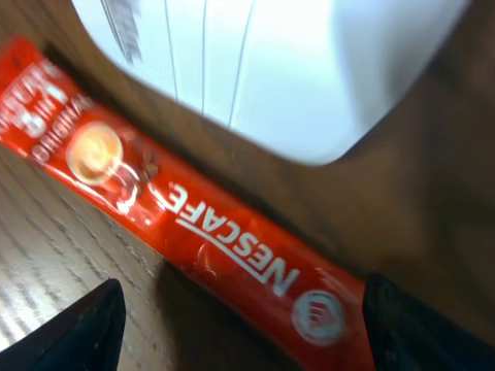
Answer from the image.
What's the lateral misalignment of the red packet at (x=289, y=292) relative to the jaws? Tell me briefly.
Should be 1.6 centimetres to the right.

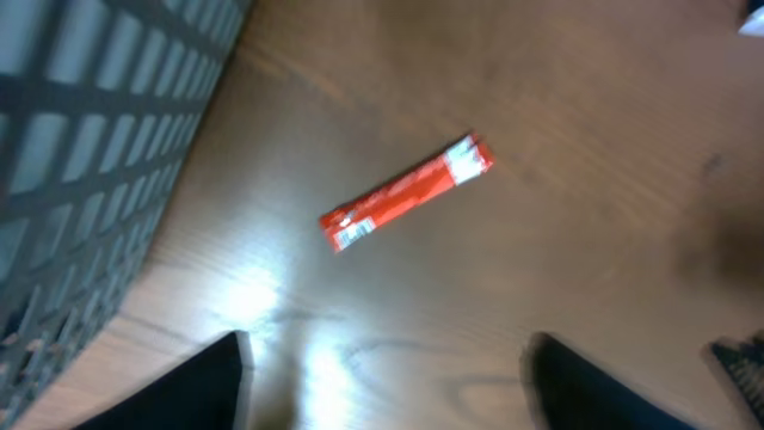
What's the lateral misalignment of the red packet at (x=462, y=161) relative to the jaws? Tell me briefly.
Should be 6.8 centimetres to the right.

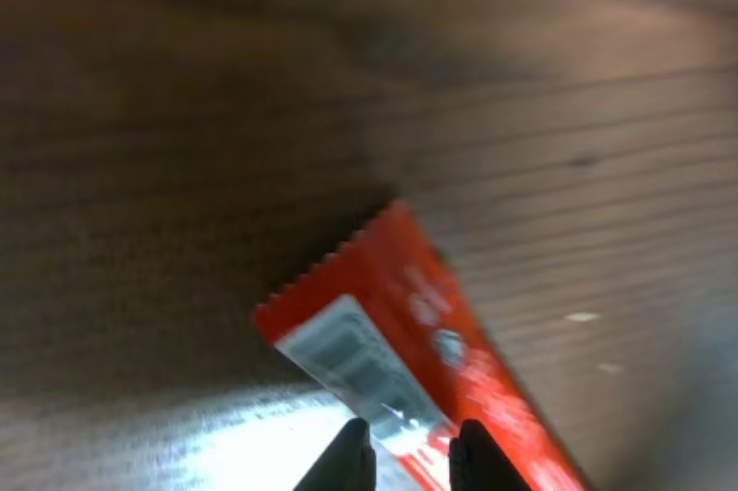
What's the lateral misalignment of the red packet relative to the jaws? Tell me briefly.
Should be 0.6 centimetres to the left.

